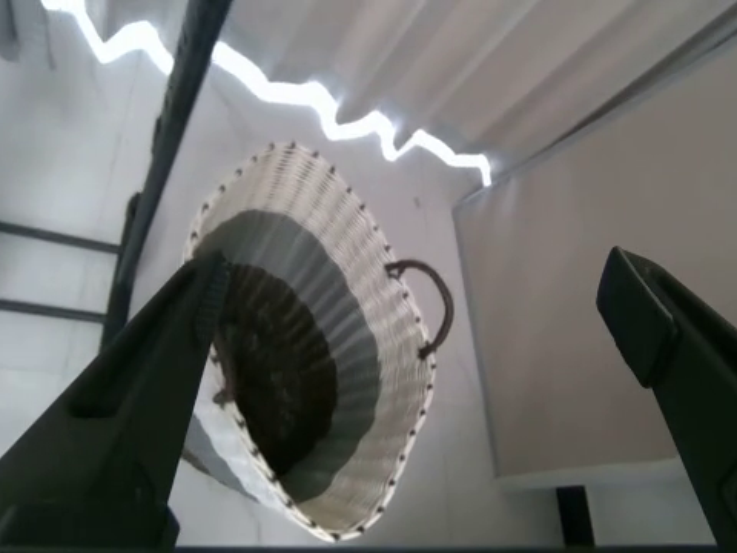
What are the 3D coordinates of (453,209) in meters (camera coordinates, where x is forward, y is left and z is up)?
(1.538, -0.260, 0.210)

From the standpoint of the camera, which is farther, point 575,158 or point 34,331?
point 575,158

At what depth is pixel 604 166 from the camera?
1.186 m

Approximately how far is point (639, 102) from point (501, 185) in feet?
1.352

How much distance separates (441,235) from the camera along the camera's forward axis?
146.8cm

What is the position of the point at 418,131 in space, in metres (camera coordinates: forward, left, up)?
(1.467, -0.144, 0.432)

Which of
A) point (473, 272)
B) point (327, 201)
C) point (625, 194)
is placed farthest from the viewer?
point (473, 272)

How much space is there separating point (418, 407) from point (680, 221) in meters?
0.729

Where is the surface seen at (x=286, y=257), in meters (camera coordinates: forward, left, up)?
(0.915, 0.153, 0.037)

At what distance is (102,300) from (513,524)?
3.495ft

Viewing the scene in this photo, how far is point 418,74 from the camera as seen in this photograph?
50.13 inches

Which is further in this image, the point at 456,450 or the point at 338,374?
the point at 456,450

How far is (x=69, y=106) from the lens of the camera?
99.3 centimetres

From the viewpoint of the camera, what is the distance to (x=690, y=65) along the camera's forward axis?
106.1 centimetres

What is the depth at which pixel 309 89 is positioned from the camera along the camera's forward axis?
129.8 centimetres

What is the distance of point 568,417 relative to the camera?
3.714 feet

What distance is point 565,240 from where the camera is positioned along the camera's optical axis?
123.0 centimetres

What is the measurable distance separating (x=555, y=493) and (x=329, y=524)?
94.4 cm

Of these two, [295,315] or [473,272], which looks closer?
[295,315]

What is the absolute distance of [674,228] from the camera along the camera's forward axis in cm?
102.0

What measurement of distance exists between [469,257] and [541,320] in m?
0.318

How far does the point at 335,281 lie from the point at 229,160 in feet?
1.561

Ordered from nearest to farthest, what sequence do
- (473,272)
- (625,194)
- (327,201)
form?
1. (327,201)
2. (625,194)
3. (473,272)
